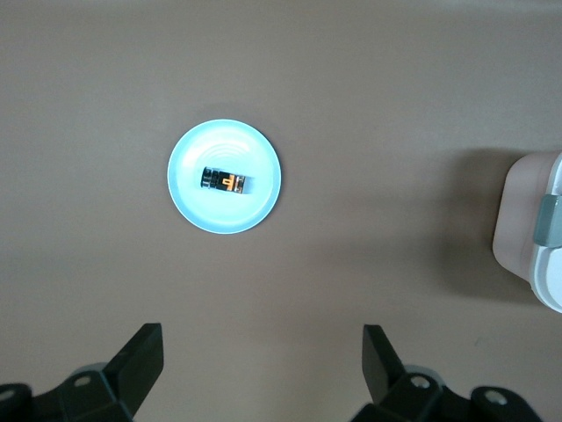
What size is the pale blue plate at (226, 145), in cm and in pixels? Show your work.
Physical span ~ 18.5 cm
Edge pixels: (224, 120), (224, 233)
Span in the image = 233 - 120 = 113 px
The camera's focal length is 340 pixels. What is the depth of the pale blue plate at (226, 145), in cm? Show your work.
Distance from the camera = focal length * physical span / span in the image = 340 * 18.5 / 113 = 55.7 cm
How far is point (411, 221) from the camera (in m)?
0.573
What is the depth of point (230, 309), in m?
0.603
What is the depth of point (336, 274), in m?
0.589
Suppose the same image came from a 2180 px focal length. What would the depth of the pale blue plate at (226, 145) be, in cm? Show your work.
Distance from the camera = focal length * physical span / span in the image = 2180 * 18.5 / 113 = 356.9 cm
